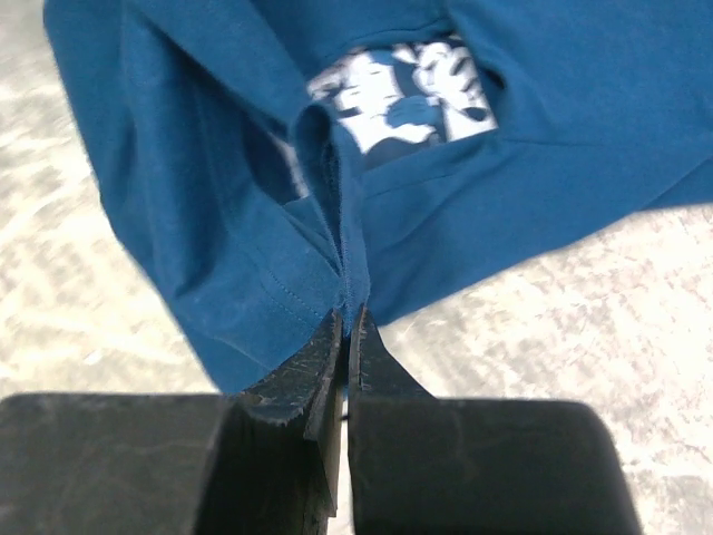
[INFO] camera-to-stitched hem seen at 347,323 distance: 128 millimetres
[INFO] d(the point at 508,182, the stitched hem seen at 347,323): 175 millimetres
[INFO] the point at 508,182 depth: 262 millimetres
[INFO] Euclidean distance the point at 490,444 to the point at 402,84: 260 millimetres
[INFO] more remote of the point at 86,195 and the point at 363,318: The point at 86,195
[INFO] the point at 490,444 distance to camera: 32 millimetres
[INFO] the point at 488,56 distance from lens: 252 millimetres
